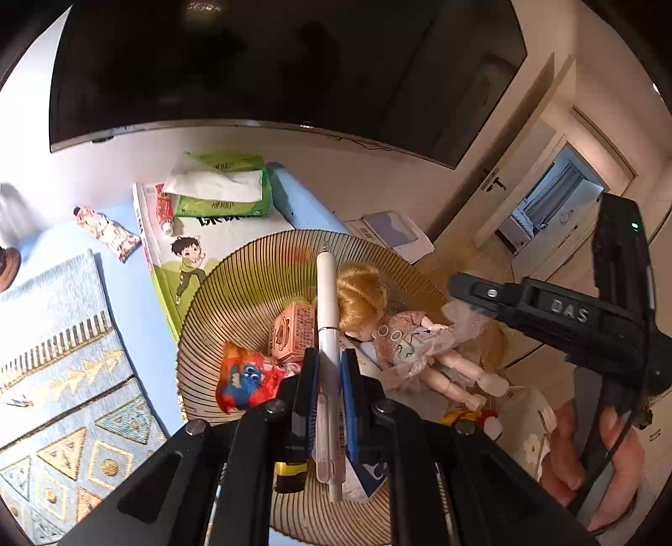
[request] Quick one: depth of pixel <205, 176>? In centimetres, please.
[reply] 28.0 cm.
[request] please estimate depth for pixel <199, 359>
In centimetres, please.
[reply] 14.4 cm.
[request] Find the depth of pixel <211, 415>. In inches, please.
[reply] 5.1 in.
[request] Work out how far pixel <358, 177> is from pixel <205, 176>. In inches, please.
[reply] 18.2 in.
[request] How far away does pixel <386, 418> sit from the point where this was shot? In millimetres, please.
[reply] 69 mm.
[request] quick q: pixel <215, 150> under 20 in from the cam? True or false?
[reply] True.
